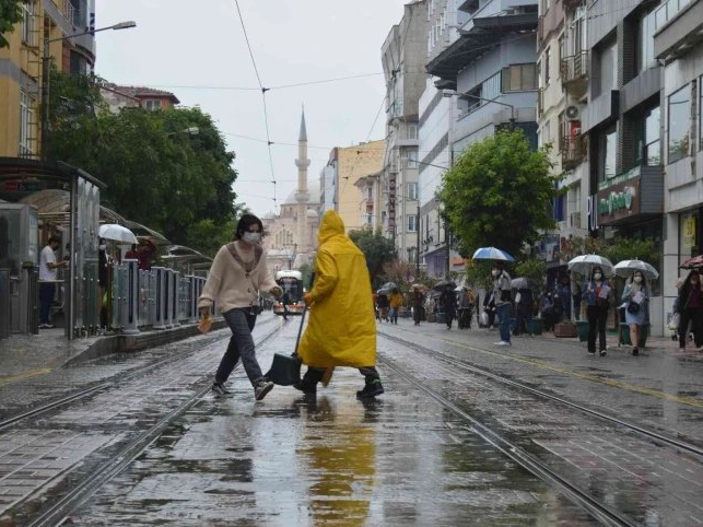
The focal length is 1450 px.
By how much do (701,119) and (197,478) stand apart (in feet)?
100

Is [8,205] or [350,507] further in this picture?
[8,205]

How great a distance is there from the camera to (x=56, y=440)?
31.7ft

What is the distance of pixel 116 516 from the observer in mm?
6499

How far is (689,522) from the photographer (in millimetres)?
6545

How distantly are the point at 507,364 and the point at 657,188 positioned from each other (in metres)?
20.6

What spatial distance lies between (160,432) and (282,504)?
3460 millimetres

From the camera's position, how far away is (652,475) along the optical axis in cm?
822

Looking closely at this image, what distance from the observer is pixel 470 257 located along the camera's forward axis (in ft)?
191

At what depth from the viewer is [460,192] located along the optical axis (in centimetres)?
5532

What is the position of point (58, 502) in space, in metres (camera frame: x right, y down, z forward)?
(-1.39, 1.14, 6.90)

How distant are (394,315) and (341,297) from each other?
2142 inches

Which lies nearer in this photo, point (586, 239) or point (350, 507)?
point (350, 507)

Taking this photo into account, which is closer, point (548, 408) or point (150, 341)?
point (548, 408)

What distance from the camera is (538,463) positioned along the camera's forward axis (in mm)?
8596

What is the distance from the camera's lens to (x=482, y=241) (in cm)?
5573

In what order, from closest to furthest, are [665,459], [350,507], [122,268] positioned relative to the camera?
[350,507]
[665,459]
[122,268]

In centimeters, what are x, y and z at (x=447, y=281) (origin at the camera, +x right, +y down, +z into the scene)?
(393, 74, 5947)

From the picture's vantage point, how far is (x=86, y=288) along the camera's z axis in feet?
80.4

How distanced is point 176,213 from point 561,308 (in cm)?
1795

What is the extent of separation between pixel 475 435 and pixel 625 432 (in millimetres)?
1267

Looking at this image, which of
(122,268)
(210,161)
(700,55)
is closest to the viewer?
(122,268)

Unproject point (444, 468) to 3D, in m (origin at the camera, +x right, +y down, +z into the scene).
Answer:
(0.53, 1.17, 8.31)
